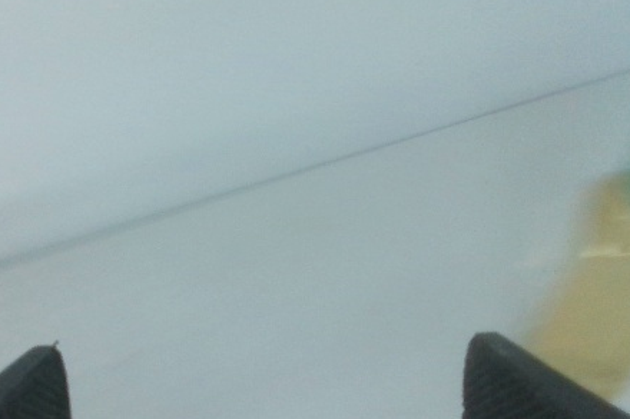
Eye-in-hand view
<question>The yellow-liquid bottle is to the right of the end effector, true?</question>
<answer>yes</answer>
